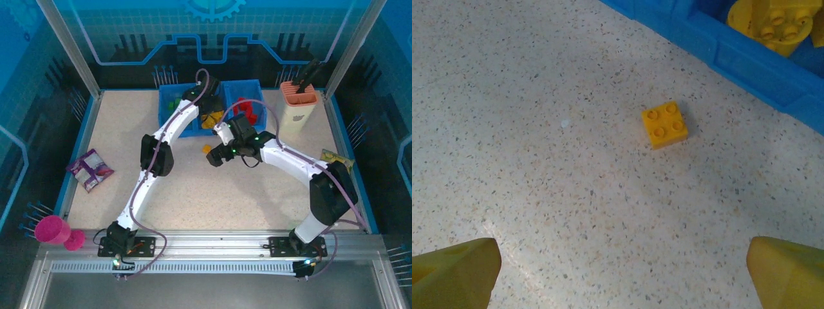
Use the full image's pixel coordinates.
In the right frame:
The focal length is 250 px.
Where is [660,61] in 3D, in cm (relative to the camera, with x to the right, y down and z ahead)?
(4.0, -9.3, 24.5)

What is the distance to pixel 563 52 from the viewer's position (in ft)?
0.862

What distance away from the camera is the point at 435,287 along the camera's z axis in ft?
0.207

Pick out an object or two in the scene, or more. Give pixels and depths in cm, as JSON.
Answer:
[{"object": "loose yellow brick", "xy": [664, 124], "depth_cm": 21.0}]

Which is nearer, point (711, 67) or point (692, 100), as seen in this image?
point (711, 67)

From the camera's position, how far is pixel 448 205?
9.61 inches

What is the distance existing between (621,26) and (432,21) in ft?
0.755

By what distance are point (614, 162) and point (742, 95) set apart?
0.130 meters

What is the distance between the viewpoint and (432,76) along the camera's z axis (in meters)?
0.281

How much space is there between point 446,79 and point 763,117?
32.8 centimetres

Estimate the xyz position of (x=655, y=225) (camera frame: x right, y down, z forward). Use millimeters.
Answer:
(30, 58, 213)

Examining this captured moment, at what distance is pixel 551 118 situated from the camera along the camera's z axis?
0.248 m

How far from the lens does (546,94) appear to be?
10.05 inches

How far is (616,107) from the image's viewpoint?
9.49 inches

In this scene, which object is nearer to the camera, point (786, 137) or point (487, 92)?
point (786, 137)

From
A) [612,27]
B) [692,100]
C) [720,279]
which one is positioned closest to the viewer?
[720,279]

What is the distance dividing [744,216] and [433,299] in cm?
20.6

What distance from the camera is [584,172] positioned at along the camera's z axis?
0.760ft
